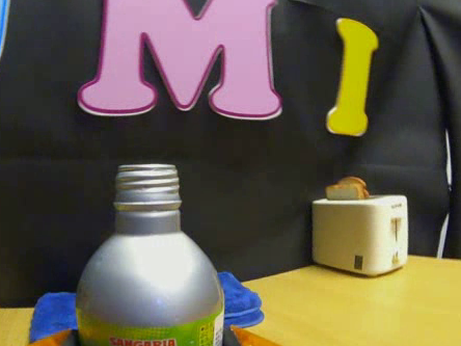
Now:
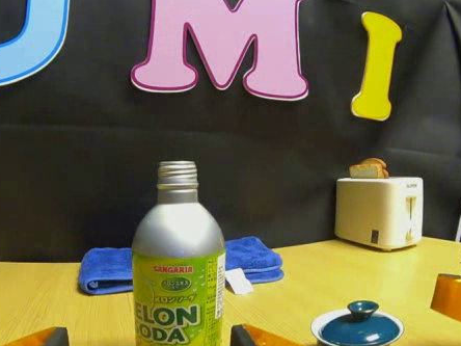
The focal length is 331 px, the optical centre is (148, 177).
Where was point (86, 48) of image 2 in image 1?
[29, 66]
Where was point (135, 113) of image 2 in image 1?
[84, 141]
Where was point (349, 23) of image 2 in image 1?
[323, 31]
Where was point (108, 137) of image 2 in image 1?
[51, 166]
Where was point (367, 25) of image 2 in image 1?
[342, 33]
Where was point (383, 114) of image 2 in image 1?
[360, 129]
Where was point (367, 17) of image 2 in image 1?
[342, 24]
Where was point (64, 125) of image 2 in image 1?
[2, 152]
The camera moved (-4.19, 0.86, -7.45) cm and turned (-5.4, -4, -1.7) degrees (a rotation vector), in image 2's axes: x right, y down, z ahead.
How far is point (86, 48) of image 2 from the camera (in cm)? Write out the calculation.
Match in image 1: (29, 66)
Lens distortion: too large to triangulate
Estimated depth ≈ 53.0 cm
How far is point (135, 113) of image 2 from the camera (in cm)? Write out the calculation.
Match in image 1: (84, 141)
Lens distortion: too large to triangulate
Estimated depth ≈ 56.6 cm
